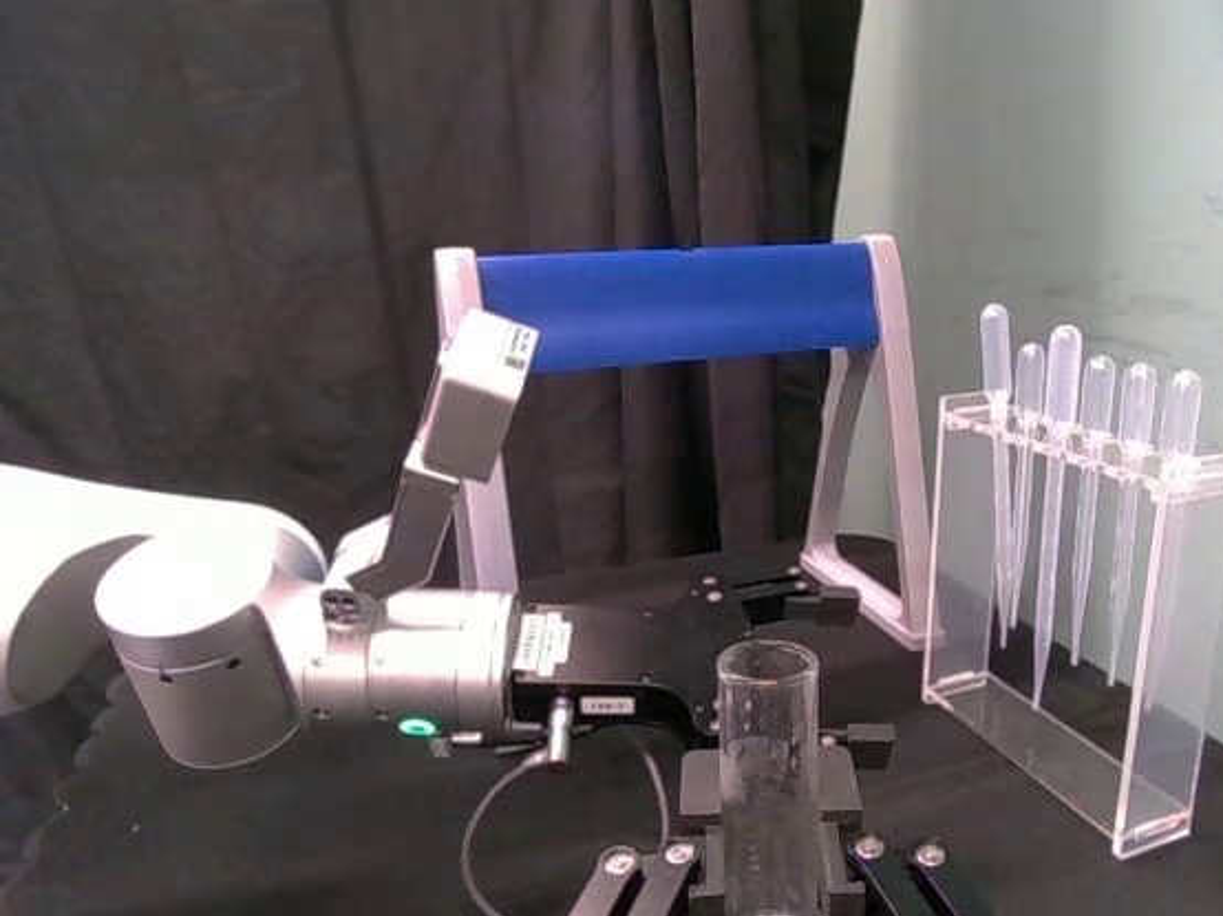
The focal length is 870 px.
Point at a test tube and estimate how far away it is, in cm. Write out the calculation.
Location: (778, 910)
Endpoints: (721, 796), (814, 795)
Size in the image = sqrt((814 - 721)^2 + (796 - 795)^2) = 93 px
Real size ≈ 1.6 cm
Depth = focal length * real size / size in the image = 870 * 1.6 / 93 = 15.0 cm
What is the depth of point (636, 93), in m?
0.974
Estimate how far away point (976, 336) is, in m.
1.099
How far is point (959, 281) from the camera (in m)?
1.116
